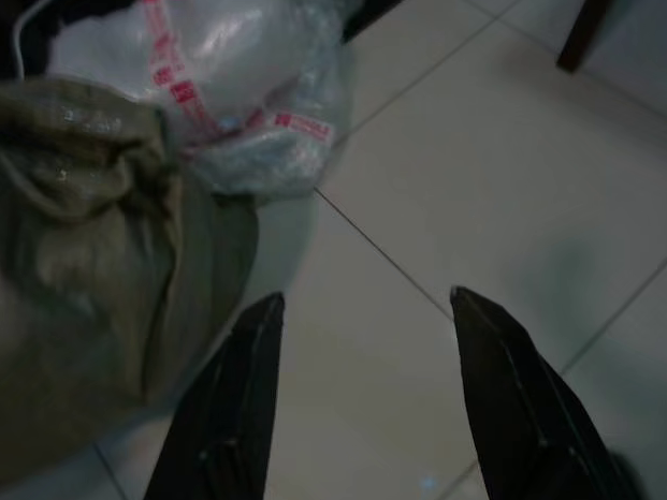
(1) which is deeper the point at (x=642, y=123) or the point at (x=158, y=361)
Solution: the point at (x=642, y=123)
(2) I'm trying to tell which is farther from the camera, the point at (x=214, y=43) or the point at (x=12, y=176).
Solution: the point at (x=214, y=43)
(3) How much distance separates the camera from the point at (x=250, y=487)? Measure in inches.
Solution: 2.9 inches
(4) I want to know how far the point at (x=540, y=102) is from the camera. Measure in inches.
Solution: 33.7 inches
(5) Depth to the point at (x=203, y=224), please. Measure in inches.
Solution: 22.1 inches
